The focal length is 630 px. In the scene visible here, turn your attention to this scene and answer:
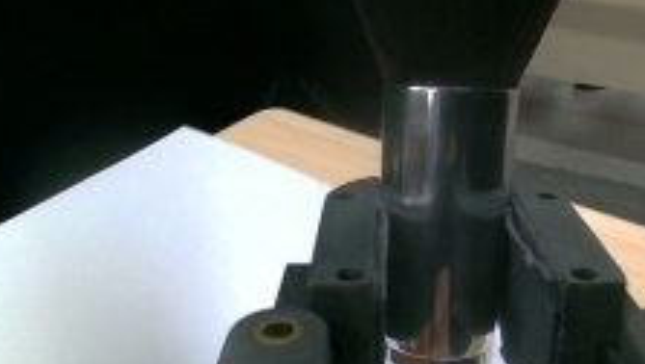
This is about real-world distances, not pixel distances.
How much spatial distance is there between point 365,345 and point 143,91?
1.329 metres

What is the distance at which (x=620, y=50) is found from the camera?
1372 millimetres

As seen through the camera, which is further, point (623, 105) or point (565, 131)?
point (565, 131)

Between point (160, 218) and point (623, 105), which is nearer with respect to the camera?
point (160, 218)

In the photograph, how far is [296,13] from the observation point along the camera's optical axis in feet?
4.925

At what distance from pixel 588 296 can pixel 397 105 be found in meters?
0.031

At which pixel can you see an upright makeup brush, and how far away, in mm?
(443, 137), 74 mm

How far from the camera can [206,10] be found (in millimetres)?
1426

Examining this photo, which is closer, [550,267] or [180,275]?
[550,267]

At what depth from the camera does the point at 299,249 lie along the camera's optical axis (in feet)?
1.410

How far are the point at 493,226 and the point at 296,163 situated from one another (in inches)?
19.53

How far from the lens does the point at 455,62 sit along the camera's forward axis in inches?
2.82

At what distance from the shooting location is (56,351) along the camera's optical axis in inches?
15.38

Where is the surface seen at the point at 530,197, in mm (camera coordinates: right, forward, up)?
(29, 85, -2)

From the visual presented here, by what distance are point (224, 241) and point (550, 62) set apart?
1282mm

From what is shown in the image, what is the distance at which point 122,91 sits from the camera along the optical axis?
1290mm

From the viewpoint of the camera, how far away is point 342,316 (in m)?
0.069

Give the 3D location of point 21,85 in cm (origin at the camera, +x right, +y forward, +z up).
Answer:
(-50.7, 112.1, 16.4)
